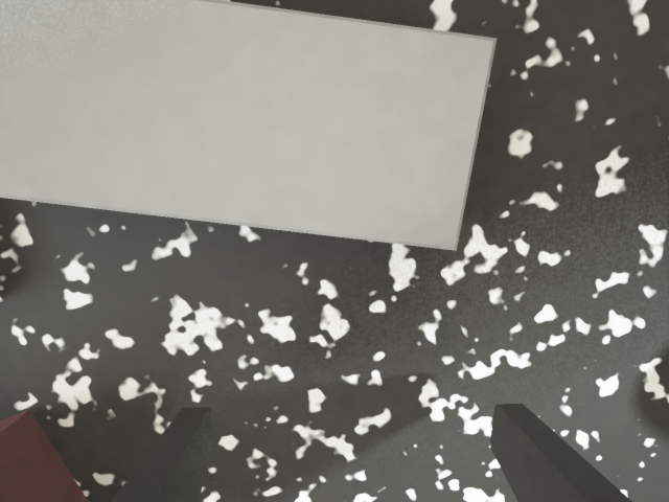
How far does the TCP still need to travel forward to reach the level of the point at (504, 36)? 2.5 centimetres
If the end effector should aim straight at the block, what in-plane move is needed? Left by 2.6 centimetres; up by 8.0 centimetres
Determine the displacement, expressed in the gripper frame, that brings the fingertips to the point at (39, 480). Left by 10.1 centimetres; down by 3.0 centimetres; forward by 1.7 centimetres
